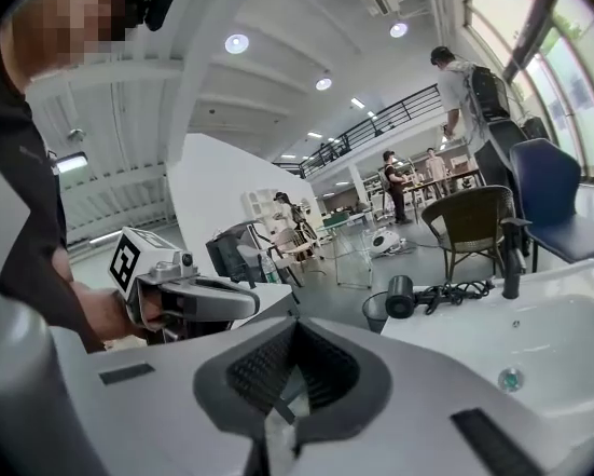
From the viewpoint of this shot, is pixel (232, 268) under 1 metre away? (Y/N)
Answer: N
Distance of pixel (210, 116) from camera < 2 metres? (Y/N)
Answer: N
Estimate the true distance between pixel (400, 280) and pixel (183, 228).
Answer: 2.67 metres
Given pixel (376, 144) and pixel (400, 280), return the one farther from the camera.
Answer: pixel (376, 144)
What distance is pixel (432, 262) from the camera at?
Answer: 1.30 metres
Measure the straight-line distance from pixel (232, 268) to pixel (432, 262).
Answer: 2.41 metres
